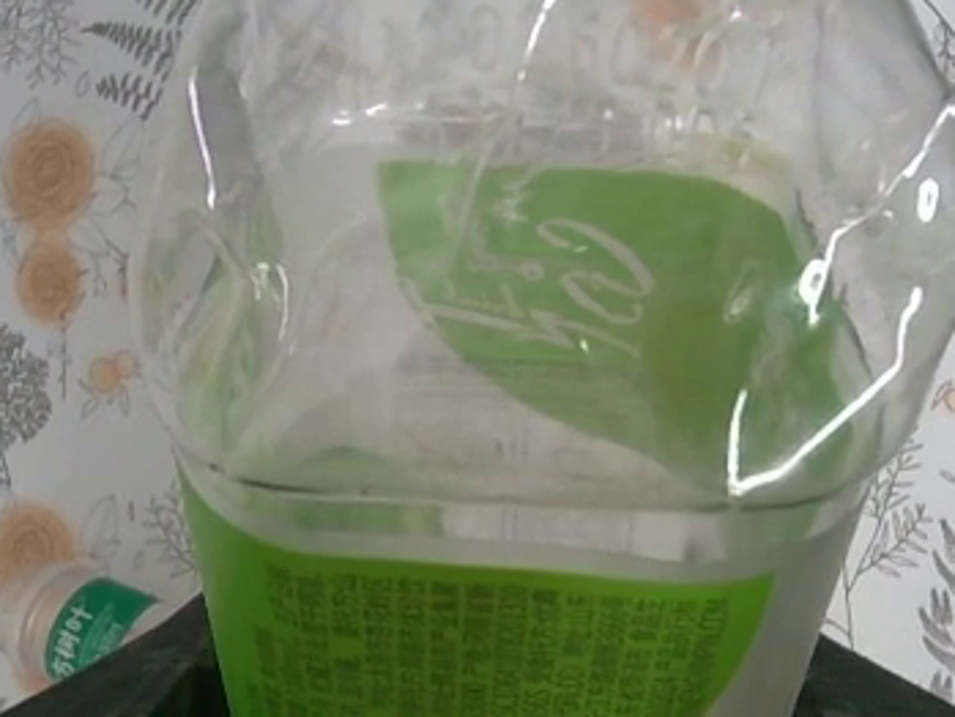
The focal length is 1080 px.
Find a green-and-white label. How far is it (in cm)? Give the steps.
Pixel: (105, 608)
Edge pixels: (50, 673), (124, 586)
Size in pixels = sqrt((124 - 50)^2 + (673 - 586)^2) = 114 px
Actual size: about 3.8 cm
Distance = focal length * actual size / size in pixels = 1080 * 3.8 / 114 = 36.0 cm
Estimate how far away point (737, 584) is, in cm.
7.4
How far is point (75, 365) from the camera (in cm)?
40.8
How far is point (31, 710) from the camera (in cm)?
8.6
